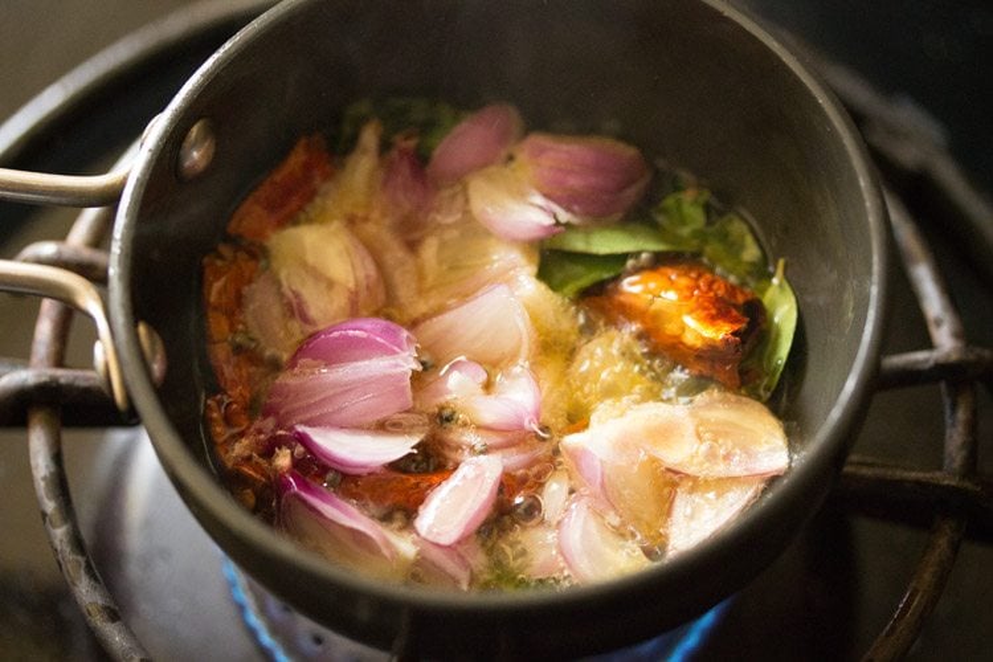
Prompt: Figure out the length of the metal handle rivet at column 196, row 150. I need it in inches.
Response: Estimated 0.4 inches.

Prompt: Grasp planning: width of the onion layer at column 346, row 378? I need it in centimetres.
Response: The onion layer at column 346, row 378: about 1.6 centimetres.

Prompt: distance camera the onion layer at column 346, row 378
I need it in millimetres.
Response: The onion layer at column 346, row 378 sits about 258 millimetres away.

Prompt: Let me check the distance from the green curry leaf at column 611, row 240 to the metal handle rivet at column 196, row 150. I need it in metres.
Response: Best guess: 0.073 metres.

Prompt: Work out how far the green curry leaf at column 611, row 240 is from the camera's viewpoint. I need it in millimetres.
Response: I'd say 284 millimetres.

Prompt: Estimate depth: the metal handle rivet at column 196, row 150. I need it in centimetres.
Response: It's 25.8 centimetres away.

